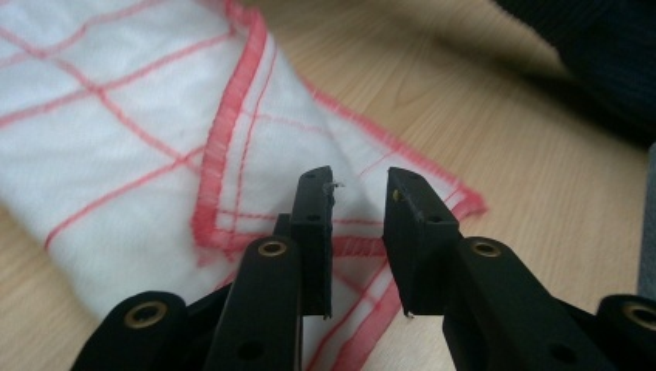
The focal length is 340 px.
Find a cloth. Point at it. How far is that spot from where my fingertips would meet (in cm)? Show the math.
Where the fingertips would meet: at (358, 191), depth: about 11.2 cm
Cloth: at (167, 127), depth: about 14.1 cm
Ahead = object depth - fingertip depth = 14.1 - 11.2 = 2.9 cm
Right of the fingertips: about -7.7 cm
Down from the fingertips: about -2.6 cm
Straight-line distance = sqrt(ahead^2 + right^2 + down^2) = sqrt(2.9^2 + (-7.7)^2 + (-2.6)^2) = 8.6 cm
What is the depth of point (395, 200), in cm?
9.3
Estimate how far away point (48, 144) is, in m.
0.123
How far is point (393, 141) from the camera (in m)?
0.159
